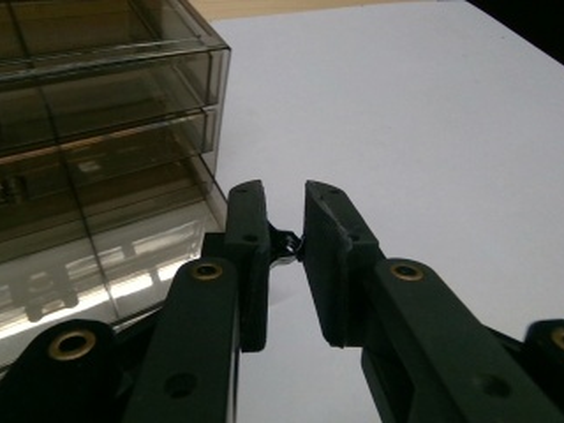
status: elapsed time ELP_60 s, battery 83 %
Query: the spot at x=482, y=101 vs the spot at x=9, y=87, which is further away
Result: The spot at x=482, y=101
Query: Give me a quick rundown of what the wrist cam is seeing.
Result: Two black gripper fingers point forward over a plain white surface, with a small dark shiny item visible between their tips. A transparent, smoky plastic unit with stacked tiers is on the left. A strip of wood-coloured surface shows along the top edge.
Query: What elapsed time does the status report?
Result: The elapsed time is ELP_60 s.
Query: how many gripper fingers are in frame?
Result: Two
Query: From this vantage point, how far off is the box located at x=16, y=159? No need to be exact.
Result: Around 16 cm
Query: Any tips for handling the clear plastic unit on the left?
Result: Go gently; rigid plastic may scratch or crack.
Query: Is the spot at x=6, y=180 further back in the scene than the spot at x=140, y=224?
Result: No
